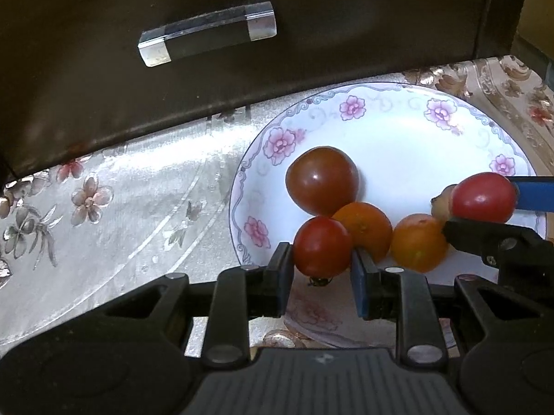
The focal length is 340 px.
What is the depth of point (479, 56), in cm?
28.1
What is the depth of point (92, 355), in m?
0.05
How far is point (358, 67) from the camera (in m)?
0.26
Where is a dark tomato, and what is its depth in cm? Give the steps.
Pixel: (322, 180)
Edge pixels: (292, 201), (352, 161)
Apparent span = √((352 - 292)² + (201 - 161)²) = 72 px
Actual span ≈ 3.9 cm
Depth = focal length · actual span / apparent span = 340 · 3.9 / 72 = 18.4 cm
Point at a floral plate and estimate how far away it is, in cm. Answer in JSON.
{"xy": [413, 139], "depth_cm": 23.0}
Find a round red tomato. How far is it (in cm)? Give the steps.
Pixel: (322, 245)
Edge pixels: (316, 278), (329, 217)
Apparent span = √((329 - 316)² + (278 - 217)²) = 62 px
Actual span ≈ 2.6 cm
Depth = focal length · actual span / apparent span = 340 · 2.6 / 62 = 14.3 cm
